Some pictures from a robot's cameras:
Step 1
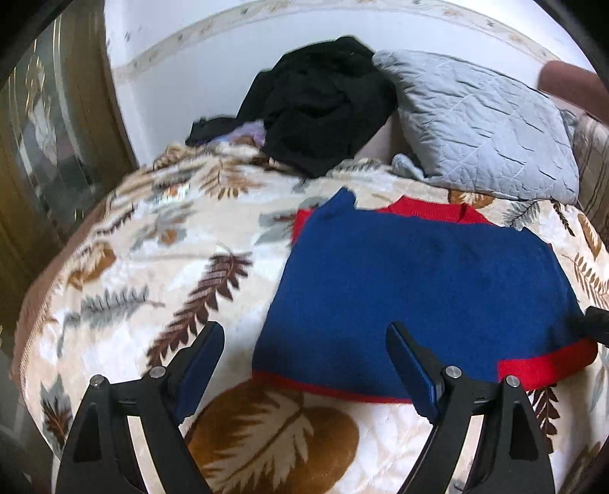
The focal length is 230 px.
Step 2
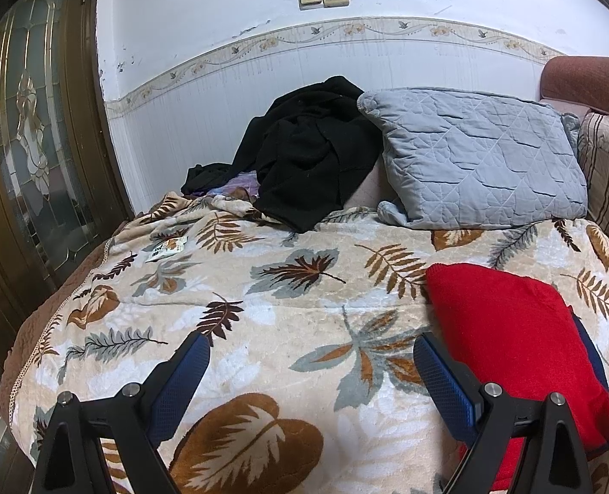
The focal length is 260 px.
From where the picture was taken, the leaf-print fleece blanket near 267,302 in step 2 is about 14.5 inches away.
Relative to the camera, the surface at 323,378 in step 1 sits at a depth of 6.2 inches.
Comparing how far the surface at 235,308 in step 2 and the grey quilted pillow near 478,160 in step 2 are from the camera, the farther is the grey quilted pillow near 478,160 in step 2.
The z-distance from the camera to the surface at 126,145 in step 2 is 39.6 inches.
